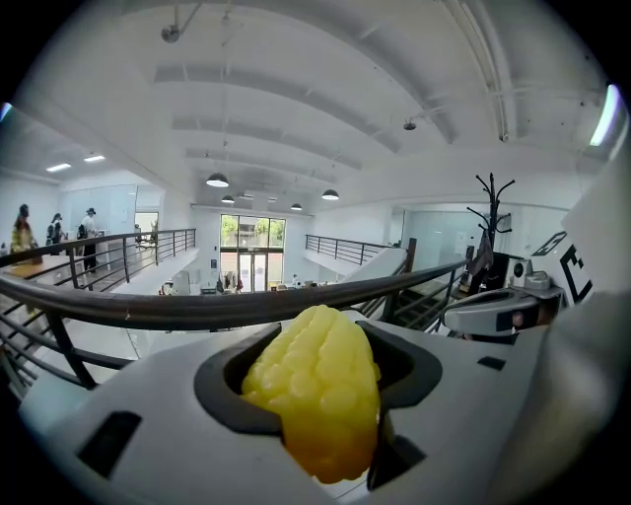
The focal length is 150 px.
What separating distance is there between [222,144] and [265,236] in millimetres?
4673

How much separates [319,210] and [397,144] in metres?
4.420

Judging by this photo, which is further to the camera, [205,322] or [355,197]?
[355,197]

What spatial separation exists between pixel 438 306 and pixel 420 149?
389.9 cm

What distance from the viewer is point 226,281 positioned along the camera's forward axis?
21.870 feet

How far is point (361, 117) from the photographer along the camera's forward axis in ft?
8.178

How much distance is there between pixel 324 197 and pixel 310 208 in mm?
3602

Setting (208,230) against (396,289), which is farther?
(208,230)

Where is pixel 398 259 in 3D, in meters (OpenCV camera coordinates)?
(1.918, 0.212, 3.259)

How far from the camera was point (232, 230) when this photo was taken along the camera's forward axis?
657.6 cm

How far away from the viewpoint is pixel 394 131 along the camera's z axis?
2644 mm

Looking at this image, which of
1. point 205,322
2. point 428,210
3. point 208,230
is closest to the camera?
point 205,322

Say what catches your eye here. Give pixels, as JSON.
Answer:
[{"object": "corn cob", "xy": [314, 386]}]

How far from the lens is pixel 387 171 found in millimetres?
3994

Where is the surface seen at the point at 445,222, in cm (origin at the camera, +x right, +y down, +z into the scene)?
(412.8, -92.4, 391.5)

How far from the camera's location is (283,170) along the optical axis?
4.750 m

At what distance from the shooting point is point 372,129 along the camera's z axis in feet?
9.263

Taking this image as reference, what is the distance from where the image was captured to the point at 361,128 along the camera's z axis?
8.899 feet
